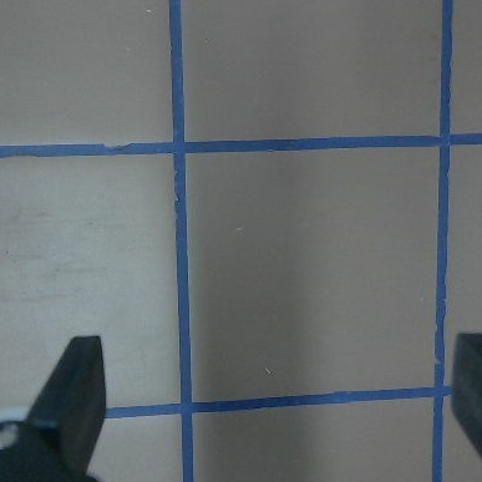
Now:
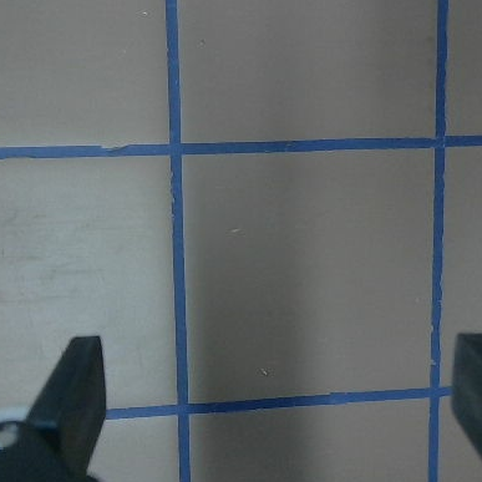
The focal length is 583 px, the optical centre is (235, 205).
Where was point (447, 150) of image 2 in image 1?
[452, 148]
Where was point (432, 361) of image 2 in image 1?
[436, 361]
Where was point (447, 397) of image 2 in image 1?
[449, 397]
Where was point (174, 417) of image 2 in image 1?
[177, 416]
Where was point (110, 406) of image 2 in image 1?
[111, 405]
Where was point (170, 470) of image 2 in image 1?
[173, 469]
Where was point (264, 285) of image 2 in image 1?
[268, 284]
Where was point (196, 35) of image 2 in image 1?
[199, 33]
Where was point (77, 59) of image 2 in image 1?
[80, 57]
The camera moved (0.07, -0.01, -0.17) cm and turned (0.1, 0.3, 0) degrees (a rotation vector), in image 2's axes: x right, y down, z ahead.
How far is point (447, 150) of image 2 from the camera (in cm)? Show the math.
Match in image 1: (452, 148)
Lens distortion: small
Corrected for the turn = (452, 148) rotated by (-0.1, -0.3, 0) degrees = (448, 149)
Parallax in x = 448 - 447 = 1 px, too small to triangulate
Estimated depth ~ 53.1 cm
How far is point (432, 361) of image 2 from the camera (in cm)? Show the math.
Match in image 1: (436, 361)
Lens distortion: small
Corrected for the turn = (436, 361) rotated by (-0.1, -0.3, 0) degrees = (433, 362)
Parallax in x = 433 - 432 = 1 px, too small to triangulate
Estimated depth ~ 55.6 cm
